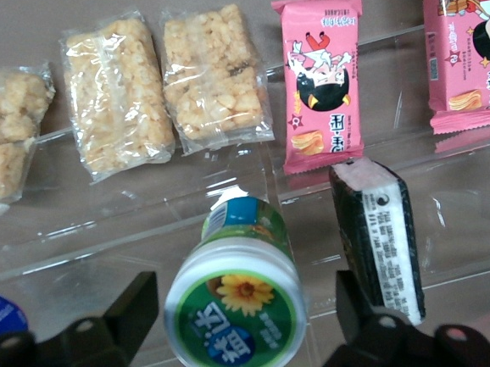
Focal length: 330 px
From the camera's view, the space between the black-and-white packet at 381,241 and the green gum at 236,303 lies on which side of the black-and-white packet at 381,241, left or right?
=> Left
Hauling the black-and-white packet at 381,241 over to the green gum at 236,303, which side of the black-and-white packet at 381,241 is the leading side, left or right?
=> Left
